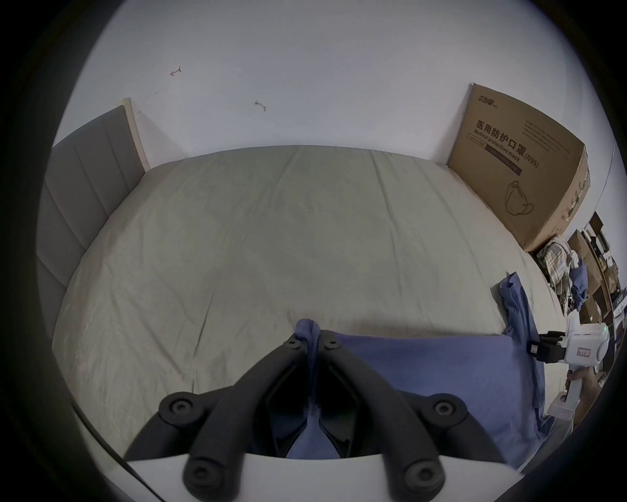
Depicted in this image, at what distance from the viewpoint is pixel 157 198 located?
41.0 cm

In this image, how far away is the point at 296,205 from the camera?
0.39m

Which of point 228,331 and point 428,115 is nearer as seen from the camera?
point 228,331

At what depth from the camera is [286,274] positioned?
0.909 feet

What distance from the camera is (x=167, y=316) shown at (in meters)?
0.21

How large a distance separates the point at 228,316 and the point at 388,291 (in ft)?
0.78

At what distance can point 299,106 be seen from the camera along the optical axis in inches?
21.95

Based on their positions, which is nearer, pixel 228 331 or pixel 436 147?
pixel 228 331

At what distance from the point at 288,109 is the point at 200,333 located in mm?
742

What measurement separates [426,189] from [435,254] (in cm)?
29.9

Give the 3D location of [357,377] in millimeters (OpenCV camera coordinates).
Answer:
(17, 50, 61)

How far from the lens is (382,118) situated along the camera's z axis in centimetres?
60.6

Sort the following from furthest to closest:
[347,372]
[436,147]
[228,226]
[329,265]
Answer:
1. [436,147]
2. [228,226]
3. [329,265]
4. [347,372]

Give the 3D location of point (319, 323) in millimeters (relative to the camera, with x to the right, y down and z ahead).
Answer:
(7, 94, 231)

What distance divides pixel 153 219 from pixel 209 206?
16.7 cm

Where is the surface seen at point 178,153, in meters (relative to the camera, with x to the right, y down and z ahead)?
(-0.607, -0.437, 0.605)

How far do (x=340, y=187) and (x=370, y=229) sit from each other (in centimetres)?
16.1

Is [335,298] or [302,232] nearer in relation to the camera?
[335,298]

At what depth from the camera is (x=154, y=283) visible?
241mm

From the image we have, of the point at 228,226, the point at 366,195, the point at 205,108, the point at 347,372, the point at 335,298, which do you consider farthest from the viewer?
the point at 205,108

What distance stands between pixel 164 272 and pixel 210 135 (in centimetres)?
63.1

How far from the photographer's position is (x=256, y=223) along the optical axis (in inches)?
13.61

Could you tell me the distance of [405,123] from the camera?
61.5 cm
